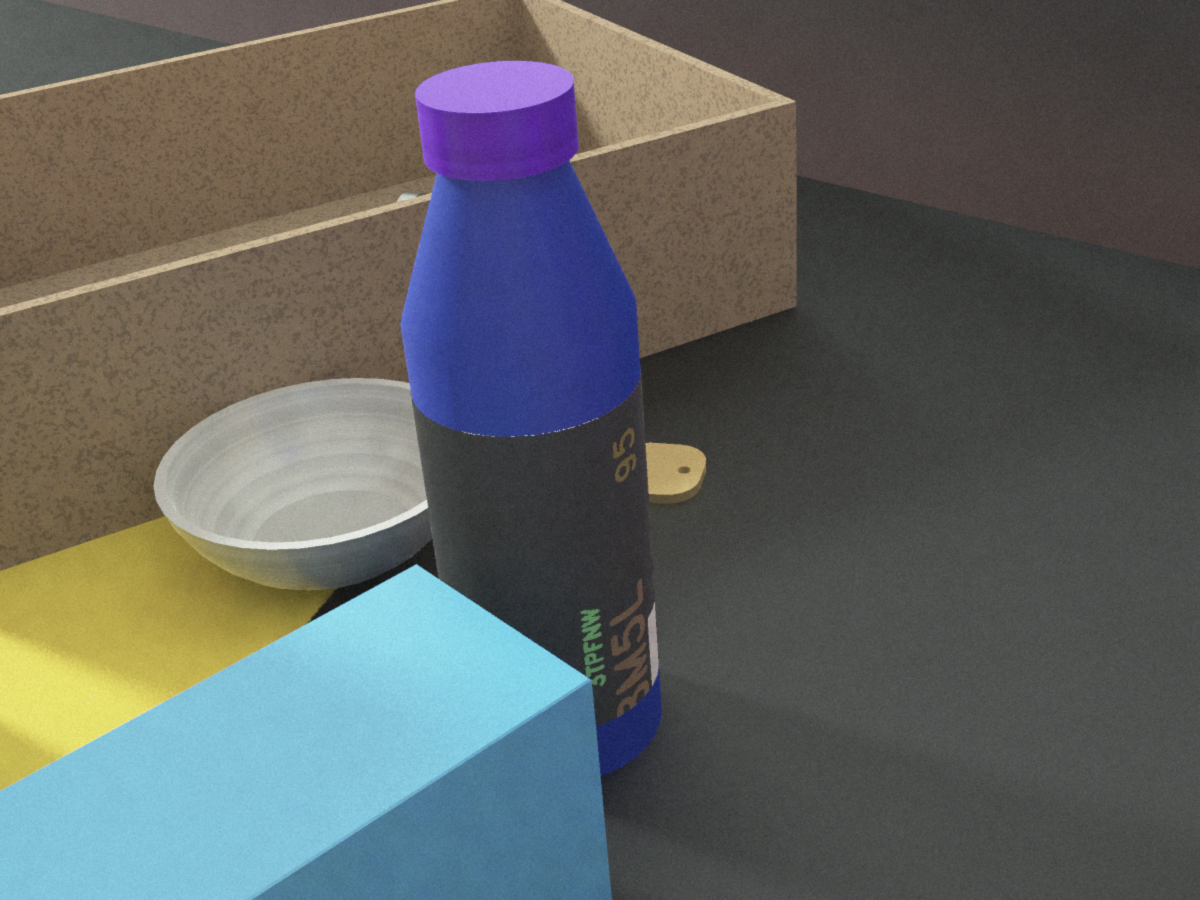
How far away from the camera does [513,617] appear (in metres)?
0.327

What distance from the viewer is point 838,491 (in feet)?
1.461

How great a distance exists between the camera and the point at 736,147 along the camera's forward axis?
1.654 feet

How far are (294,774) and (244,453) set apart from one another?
20.7 cm

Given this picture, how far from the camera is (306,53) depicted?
0.621 metres

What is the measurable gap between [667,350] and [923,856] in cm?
23.9

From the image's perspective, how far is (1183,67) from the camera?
65.3 cm

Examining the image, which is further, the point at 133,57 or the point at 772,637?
the point at 133,57

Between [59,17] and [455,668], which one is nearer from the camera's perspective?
[455,668]

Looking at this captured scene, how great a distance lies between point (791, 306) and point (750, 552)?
14.9 centimetres

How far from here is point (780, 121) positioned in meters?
0.509

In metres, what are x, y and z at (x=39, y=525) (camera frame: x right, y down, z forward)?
(-0.160, 0.022, 0.439)

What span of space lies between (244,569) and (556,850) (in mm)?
147

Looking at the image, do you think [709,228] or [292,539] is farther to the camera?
[709,228]

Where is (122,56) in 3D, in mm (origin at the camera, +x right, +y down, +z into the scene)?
(-271, -223, 875)

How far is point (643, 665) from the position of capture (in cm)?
34.7

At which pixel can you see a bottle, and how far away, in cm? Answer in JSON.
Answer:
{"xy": [533, 390], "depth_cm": 29.7}

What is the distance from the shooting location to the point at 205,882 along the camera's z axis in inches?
9.37
